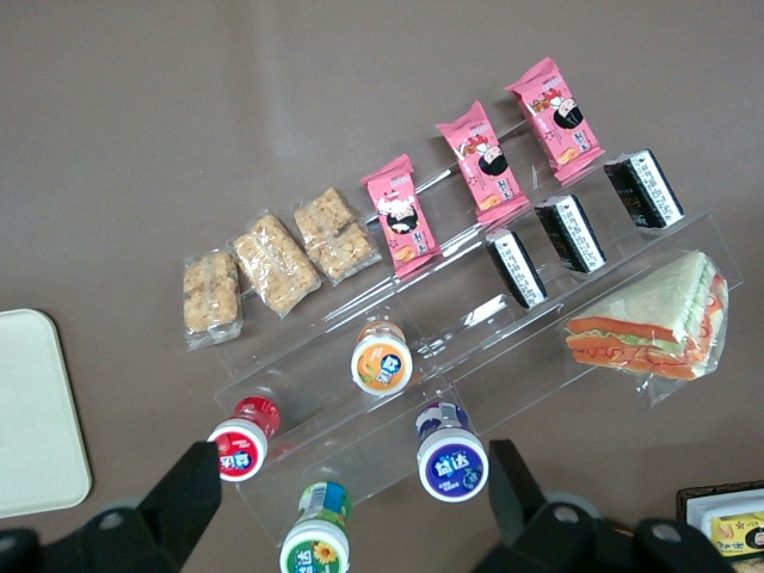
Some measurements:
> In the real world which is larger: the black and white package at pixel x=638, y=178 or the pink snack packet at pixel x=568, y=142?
pink snack packet
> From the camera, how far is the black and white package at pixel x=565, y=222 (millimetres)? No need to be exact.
424
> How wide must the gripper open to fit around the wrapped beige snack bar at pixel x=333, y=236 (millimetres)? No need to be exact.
68
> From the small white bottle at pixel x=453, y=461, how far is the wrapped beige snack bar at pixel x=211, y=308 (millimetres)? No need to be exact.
323
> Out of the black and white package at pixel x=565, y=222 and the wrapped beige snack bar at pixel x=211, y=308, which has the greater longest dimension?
wrapped beige snack bar
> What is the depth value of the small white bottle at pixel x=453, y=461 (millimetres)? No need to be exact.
358
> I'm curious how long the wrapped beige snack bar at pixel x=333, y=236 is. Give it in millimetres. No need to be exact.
101
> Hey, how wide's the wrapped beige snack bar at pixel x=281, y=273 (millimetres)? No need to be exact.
71
